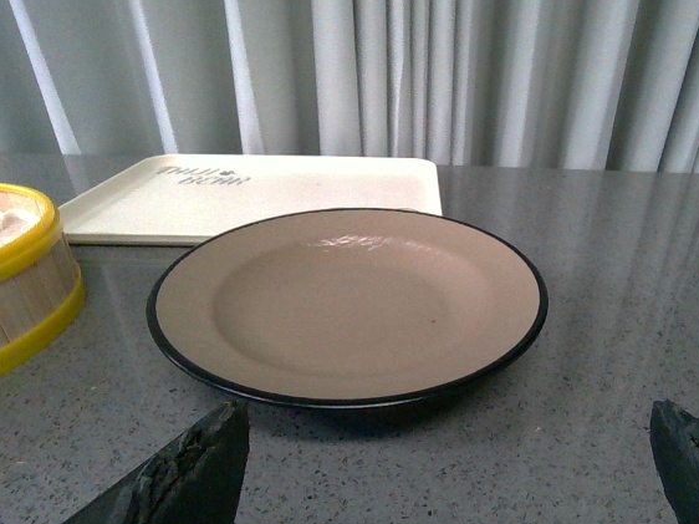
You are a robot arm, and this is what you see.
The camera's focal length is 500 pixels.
fingertip plane to the plate near x=350, y=306 ... 20.3 cm
axial distance tip to the steamer basket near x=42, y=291 ... 19.3 cm
the steamer basket lateral offset from jaws ... Left 23.2 cm
the plate near x=350, y=306 lateral displacement from the jaws ... Left 4.0 cm
